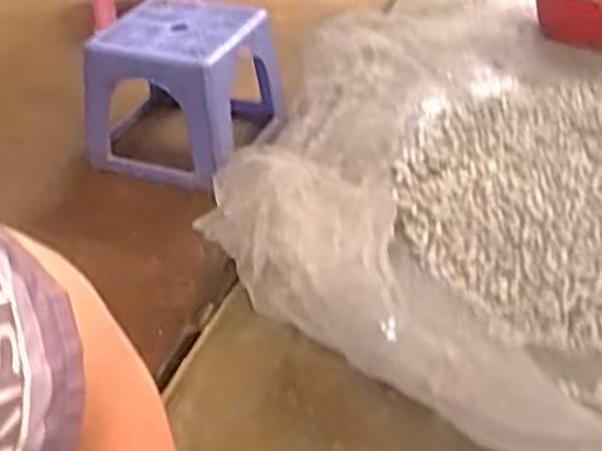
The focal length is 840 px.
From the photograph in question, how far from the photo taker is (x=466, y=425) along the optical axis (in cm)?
70.2

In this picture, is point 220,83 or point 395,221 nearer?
point 395,221

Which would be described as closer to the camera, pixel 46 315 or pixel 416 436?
pixel 46 315

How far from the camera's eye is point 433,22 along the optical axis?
138.1cm

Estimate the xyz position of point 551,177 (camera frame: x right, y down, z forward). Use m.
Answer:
(0.296, -0.057, 1.000)

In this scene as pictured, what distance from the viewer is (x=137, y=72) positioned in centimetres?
124.0

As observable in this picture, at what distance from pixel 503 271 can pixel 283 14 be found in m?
1.299

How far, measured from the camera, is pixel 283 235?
2.815 ft

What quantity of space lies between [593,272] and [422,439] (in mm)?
276

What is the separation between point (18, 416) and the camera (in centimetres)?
22.0

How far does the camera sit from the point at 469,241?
91.5cm

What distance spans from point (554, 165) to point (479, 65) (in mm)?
293

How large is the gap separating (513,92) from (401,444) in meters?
0.644

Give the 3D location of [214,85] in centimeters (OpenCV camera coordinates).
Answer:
(-13.1, -21.1, 125.2)

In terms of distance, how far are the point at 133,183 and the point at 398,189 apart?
0.478 m

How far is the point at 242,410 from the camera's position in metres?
0.740

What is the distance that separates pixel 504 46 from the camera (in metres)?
1.327

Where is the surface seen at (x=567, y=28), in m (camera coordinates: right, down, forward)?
(0.416, -0.309, 1.317)

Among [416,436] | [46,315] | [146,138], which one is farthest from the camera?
[146,138]

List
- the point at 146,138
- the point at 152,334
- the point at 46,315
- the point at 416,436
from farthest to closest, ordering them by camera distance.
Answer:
the point at 146,138 → the point at 152,334 → the point at 416,436 → the point at 46,315

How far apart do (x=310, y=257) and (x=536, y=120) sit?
1.483 ft

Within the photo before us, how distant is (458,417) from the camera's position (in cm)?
70.7

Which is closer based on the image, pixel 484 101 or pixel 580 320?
pixel 580 320
